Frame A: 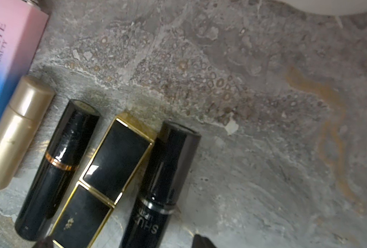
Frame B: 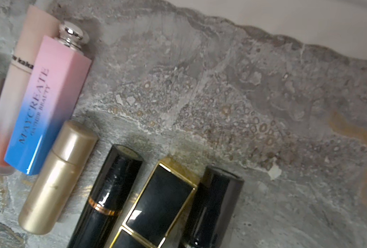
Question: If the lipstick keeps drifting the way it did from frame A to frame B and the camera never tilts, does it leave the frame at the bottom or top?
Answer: Bottom.

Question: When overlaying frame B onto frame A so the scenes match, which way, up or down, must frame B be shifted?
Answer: Up.

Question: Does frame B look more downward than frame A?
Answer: No.

